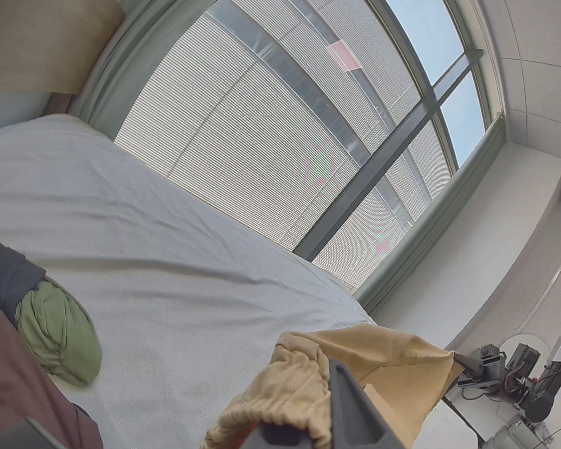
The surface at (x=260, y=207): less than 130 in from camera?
Yes
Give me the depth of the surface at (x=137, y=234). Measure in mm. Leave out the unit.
481
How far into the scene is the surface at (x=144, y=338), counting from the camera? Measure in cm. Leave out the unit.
27.7
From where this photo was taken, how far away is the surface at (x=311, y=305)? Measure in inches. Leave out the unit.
32.0
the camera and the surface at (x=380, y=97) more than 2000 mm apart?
No
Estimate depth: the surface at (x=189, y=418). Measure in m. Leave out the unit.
0.207
